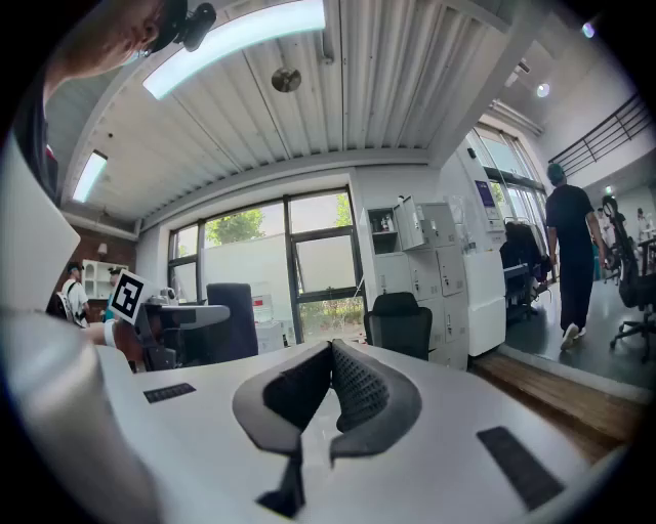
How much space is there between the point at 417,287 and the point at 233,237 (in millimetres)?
2619

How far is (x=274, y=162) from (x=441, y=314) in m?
2.692

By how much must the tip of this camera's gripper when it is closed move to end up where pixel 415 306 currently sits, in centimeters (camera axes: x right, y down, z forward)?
(64.9, 25.9, 95.6)

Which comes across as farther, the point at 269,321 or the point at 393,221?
the point at 269,321

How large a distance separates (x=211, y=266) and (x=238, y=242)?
663 mm

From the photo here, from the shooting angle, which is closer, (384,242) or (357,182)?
(384,242)

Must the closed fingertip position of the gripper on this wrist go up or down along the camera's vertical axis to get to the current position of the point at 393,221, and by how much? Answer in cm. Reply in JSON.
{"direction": "up", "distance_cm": 48.4}

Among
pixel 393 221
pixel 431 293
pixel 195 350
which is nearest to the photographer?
pixel 195 350

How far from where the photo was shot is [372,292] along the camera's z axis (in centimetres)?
148.9

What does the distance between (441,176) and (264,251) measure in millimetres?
2849

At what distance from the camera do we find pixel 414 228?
3.743 ft

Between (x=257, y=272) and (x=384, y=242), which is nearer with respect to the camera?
(x=384, y=242)

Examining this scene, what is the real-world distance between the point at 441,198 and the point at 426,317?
173.0 cm

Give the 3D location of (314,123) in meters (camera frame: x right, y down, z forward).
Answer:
(-0.182, -1.603, 1.384)

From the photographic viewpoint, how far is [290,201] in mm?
2238

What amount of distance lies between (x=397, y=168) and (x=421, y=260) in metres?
1.462

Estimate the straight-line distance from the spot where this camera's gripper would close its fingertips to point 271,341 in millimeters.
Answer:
1643

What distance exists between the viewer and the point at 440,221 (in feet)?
4.279

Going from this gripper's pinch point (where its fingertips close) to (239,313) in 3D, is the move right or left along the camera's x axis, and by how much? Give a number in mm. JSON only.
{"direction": "left", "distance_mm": 135}

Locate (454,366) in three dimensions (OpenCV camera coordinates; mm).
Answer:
(1245, 1022, 1137)

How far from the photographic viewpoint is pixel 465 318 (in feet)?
3.880

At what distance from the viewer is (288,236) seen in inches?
82.39

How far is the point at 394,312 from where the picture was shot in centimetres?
114.2

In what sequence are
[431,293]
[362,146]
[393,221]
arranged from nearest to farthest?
[431,293] → [393,221] → [362,146]

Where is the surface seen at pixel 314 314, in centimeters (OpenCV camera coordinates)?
(-21.9, 67.6, 205.1)

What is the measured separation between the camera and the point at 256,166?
1.867 m

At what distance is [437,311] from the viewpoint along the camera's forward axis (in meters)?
1.217
